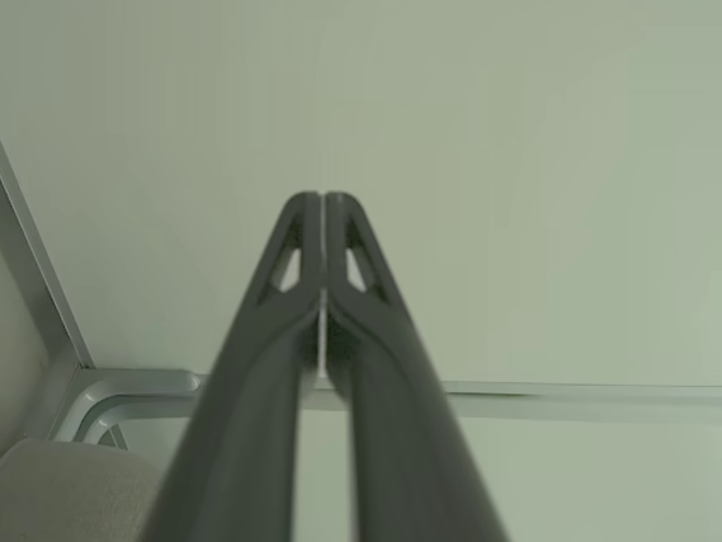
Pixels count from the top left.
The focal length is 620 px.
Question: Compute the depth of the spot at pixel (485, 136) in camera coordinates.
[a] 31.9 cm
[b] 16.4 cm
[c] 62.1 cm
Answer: [c]

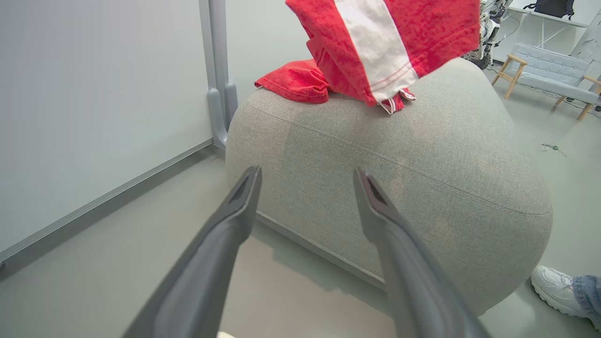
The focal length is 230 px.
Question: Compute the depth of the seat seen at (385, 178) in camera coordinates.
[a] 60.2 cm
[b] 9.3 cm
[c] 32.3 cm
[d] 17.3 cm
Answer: [c]

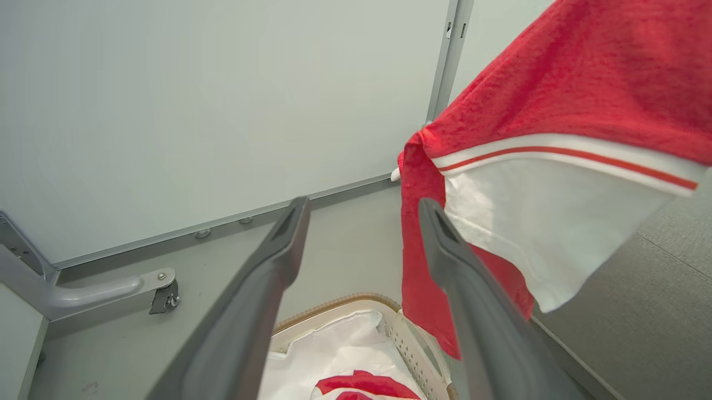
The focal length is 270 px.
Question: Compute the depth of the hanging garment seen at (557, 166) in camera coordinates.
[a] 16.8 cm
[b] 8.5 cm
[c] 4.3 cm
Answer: [a]

